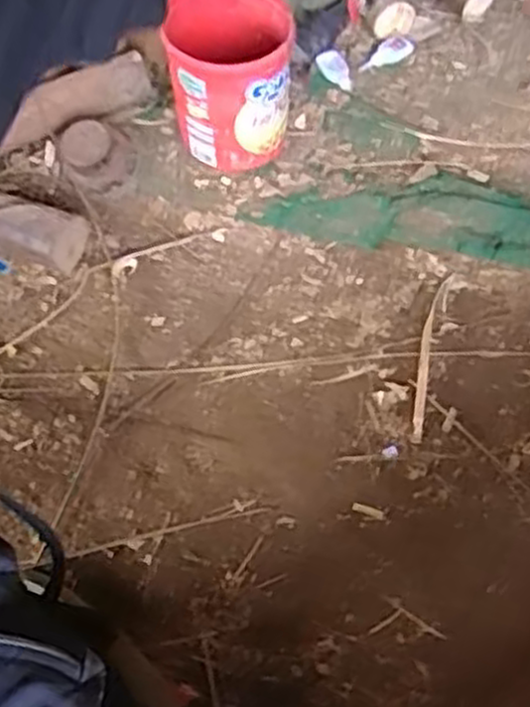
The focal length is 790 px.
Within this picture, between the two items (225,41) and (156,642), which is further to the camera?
(225,41)

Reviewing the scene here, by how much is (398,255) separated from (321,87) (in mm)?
292

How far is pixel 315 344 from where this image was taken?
0.866 m

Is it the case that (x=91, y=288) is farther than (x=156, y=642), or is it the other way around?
(x=91, y=288)

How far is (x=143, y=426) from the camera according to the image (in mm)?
837

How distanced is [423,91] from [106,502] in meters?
0.666

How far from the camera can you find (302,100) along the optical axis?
1048mm

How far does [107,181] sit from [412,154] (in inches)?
14.67

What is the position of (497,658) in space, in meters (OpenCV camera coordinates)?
(0.213, 0.279, 0.681)

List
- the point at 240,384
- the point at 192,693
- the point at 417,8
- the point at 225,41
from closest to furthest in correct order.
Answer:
the point at 192,693 < the point at 240,384 < the point at 225,41 < the point at 417,8

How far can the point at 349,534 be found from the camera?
0.752m

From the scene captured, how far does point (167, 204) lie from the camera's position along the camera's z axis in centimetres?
97.1

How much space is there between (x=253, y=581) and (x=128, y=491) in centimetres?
15.8

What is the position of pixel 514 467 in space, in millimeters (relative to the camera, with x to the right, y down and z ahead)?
(255, 116, 772)

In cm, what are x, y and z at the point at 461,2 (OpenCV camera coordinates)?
(27.2, -47.5, 109.4)

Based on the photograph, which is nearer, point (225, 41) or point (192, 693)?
point (192, 693)

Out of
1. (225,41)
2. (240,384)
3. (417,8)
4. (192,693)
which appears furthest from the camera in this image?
(417,8)

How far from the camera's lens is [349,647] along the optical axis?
0.692 metres

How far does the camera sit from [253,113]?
2.999 ft

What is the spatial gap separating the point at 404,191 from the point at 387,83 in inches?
7.76

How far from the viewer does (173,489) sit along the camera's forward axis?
0.798 m

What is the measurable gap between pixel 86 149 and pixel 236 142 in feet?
0.563

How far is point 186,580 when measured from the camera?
0.753m
